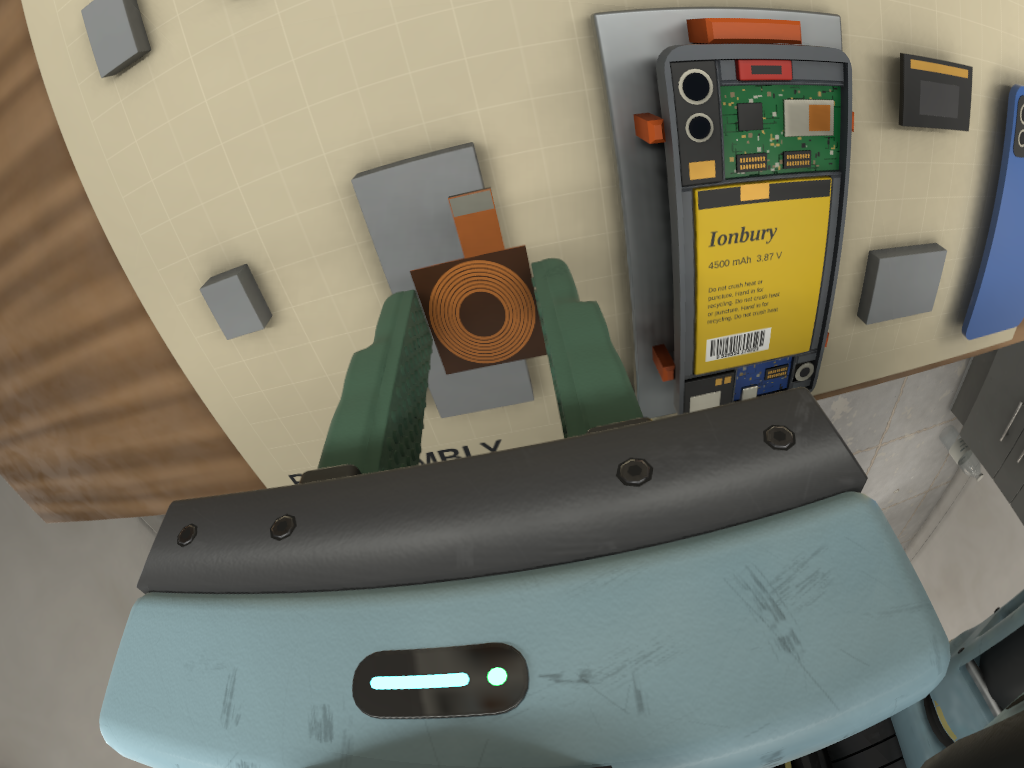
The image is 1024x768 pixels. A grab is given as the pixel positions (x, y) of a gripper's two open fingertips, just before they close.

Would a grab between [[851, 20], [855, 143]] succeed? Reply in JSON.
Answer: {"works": false, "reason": "misses"}

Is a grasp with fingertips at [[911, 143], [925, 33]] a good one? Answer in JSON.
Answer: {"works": true}

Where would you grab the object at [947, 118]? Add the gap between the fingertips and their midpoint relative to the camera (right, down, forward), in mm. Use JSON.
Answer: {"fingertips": [[921, 144], [925, 33]], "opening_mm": 56, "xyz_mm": [191, -136, 138]}

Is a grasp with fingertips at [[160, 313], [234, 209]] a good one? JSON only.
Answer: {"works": false, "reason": "misses"}

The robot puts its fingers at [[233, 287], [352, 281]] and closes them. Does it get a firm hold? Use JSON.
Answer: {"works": false, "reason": "finger_hits_object"}

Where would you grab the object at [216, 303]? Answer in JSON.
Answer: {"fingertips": [[203, 310], [279, 284]]}

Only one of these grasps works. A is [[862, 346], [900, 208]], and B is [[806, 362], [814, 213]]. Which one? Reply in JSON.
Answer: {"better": "A", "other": "misses"}

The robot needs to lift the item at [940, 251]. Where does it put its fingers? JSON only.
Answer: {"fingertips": [[888, 327], [910, 227]]}

